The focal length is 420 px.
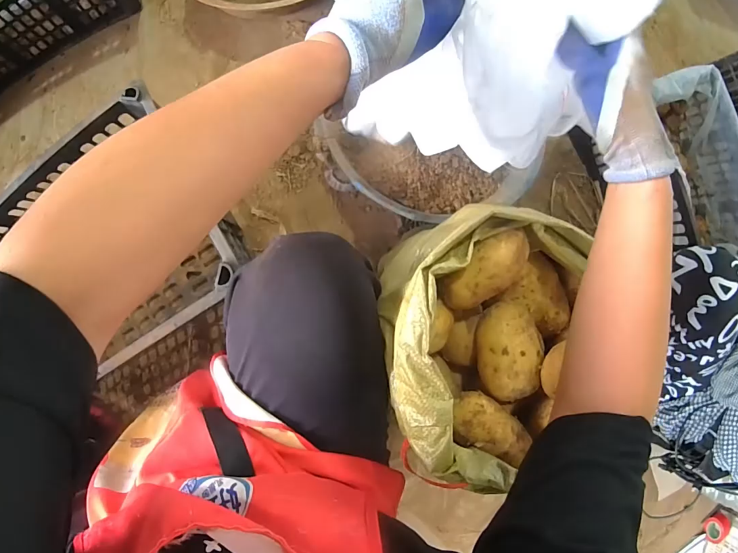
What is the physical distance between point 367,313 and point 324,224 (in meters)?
0.428

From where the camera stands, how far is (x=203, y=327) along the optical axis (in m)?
0.746

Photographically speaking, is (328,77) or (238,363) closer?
(328,77)

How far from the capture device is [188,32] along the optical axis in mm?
735

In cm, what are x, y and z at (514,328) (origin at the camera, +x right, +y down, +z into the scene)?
(14.6, 5.1, 39.7)

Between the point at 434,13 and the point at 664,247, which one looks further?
the point at 664,247

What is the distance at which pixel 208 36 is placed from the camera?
0.740 m

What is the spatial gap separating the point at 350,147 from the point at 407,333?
403 millimetres

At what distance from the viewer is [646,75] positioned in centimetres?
23.1

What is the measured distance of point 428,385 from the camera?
0.366m

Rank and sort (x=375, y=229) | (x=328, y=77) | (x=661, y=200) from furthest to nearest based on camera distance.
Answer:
1. (x=375, y=229)
2. (x=661, y=200)
3. (x=328, y=77)

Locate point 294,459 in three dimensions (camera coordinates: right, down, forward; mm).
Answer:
(-75, 186, 392)

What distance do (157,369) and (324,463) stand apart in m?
0.509

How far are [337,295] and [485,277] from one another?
13.6 centimetres

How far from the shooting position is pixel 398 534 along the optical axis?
0.825 ft

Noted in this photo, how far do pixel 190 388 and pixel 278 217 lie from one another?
380 millimetres

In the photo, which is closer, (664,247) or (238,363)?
(664,247)

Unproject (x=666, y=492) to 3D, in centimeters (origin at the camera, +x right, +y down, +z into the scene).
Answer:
(95.5, 67.4, 94.0)

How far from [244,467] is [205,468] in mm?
45

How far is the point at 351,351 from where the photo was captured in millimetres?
378

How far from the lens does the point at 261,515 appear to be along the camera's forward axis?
251 millimetres

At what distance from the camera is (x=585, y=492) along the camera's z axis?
217mm

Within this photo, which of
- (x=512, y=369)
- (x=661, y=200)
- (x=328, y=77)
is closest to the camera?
(x=328, y=77)
